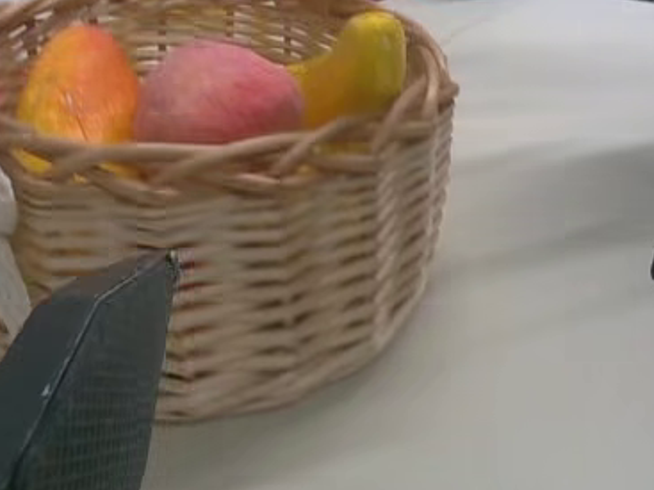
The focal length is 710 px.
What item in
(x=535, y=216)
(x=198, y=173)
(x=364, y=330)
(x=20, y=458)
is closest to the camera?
(x=20, y=458)

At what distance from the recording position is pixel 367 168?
7.62 inches

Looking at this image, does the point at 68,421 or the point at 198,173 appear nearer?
the point at 68,421

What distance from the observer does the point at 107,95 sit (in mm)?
246

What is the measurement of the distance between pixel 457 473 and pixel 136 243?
115 mm

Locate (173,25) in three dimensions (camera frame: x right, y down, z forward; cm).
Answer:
(-7.5, -10.7, 34.1)

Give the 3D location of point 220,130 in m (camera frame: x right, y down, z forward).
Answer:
(-0.035, -0.037, 0.230)

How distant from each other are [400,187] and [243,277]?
5.4 centimetres

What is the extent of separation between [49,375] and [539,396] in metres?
0.202

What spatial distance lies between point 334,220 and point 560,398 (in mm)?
103

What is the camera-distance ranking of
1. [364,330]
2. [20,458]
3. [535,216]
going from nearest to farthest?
1. [20,458]
2. [364,330]
3. [535,216]

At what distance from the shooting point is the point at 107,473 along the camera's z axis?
0.075m

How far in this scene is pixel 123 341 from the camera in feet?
0.264

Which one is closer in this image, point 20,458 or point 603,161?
point 20,458

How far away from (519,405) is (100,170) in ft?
0.499

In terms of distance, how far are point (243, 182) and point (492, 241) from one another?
0.168 meters

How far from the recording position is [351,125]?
188mm

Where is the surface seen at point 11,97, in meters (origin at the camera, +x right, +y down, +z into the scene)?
(-0.121, -0.057, 0.270)

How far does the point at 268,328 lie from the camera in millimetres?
213

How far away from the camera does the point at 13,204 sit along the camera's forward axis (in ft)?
0.573

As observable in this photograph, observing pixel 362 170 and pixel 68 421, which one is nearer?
pixel 68 421

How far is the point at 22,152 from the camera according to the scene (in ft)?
0.575

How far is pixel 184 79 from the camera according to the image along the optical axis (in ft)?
0.782
